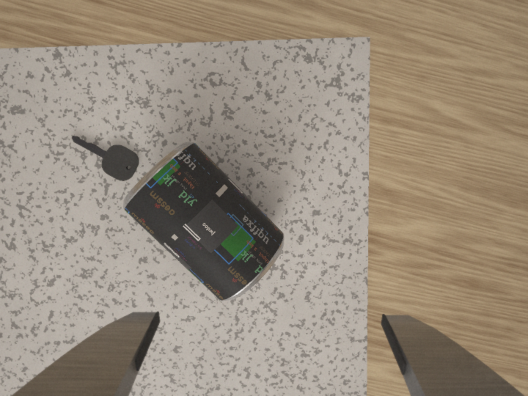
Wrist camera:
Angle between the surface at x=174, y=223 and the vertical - 78°
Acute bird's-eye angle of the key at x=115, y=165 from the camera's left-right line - 30°
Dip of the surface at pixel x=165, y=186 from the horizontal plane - 10°
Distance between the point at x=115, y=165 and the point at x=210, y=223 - 12 cm
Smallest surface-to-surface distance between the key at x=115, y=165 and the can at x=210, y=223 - 2 cm
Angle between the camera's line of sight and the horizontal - 80°
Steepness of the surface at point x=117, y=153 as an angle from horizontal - 0°
